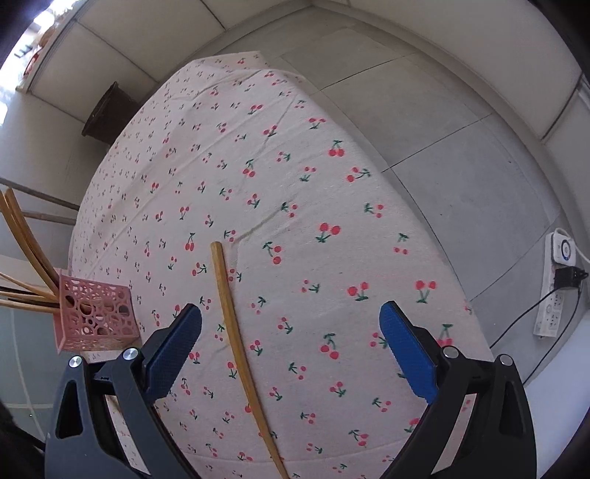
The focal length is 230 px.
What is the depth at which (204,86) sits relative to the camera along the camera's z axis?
0.24 m

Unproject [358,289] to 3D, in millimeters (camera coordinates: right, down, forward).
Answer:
(43, 29, 138)

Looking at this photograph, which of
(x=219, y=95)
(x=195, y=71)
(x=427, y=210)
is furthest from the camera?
(x=427, y=210)

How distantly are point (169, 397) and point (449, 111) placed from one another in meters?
0.72

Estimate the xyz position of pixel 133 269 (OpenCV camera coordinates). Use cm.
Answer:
(-19.5, 3.2, 23.1)

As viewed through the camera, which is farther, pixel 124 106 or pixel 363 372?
pixel 124 106

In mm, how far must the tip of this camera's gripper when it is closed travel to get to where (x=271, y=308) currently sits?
33

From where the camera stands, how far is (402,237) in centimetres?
13.4

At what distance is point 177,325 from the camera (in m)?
0.09

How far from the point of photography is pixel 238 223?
18.0 cm

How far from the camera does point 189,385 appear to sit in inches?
6.73

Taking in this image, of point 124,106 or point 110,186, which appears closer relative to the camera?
point 110,186

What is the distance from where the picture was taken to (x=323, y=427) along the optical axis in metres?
0.12

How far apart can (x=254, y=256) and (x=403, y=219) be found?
11.0cm

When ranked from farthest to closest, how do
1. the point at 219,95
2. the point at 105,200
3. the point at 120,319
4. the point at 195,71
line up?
the point at 105,200, the point at 195,71, the point at 219,95, the point at 120,319

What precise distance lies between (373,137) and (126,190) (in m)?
0.47

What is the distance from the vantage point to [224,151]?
205 millimetres

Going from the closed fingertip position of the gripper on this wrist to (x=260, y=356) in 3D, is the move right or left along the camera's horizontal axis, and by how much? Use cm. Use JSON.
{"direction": "left", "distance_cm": 2.4}

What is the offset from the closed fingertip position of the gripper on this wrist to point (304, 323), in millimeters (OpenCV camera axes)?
(8, 17, 17)

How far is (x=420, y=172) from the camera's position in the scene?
1.243 feet

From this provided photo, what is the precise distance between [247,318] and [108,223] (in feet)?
0.97

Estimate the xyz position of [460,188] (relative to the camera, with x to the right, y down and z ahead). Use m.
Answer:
(0.329, -0.108, 0.343)

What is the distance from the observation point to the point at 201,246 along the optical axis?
19.1cm

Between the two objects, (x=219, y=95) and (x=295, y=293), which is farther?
(x=219, y=95)

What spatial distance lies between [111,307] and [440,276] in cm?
31.1

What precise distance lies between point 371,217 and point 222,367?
0.16 metres

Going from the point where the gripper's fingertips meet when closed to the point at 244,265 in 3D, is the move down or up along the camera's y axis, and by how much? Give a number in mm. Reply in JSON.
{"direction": "up", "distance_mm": 20}
